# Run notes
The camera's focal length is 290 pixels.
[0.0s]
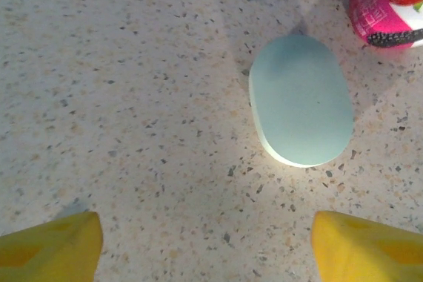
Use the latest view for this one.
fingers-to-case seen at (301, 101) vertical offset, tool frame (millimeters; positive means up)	23
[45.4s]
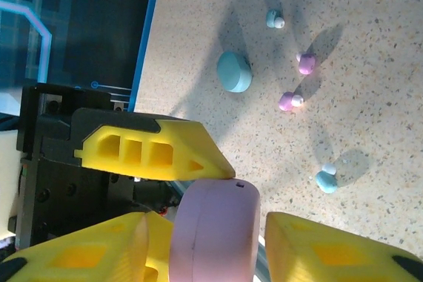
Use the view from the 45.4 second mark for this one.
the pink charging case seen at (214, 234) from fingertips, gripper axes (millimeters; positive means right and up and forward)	[3, -1, -2]
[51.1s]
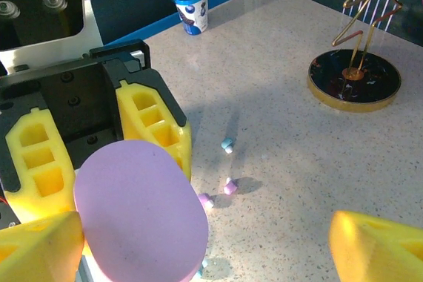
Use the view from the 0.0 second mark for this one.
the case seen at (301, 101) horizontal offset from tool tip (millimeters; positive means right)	42
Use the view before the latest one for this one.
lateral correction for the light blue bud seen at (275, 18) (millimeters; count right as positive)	83
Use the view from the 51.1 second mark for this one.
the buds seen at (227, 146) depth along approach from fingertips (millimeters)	335
